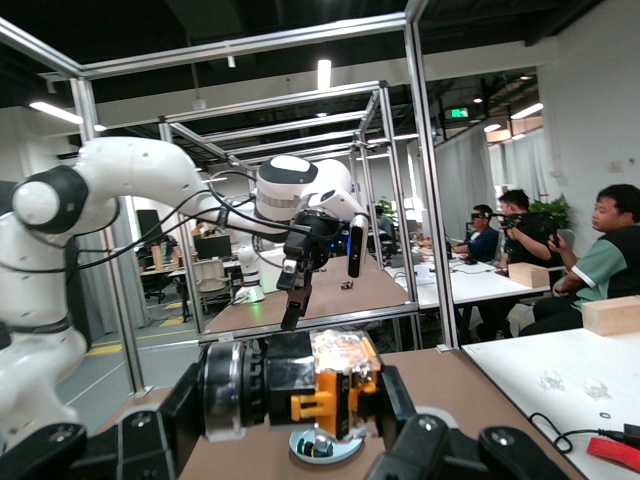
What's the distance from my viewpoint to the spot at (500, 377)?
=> Measured from the camera, the spot at (500, 377) is 44.8 inches away.
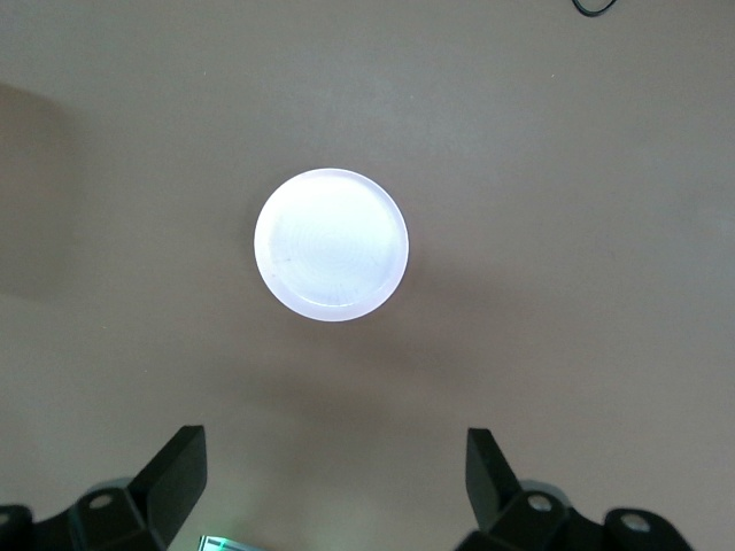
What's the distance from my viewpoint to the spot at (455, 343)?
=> Measured from the camera, the spot at (455, 343) is 22.3 inches away.
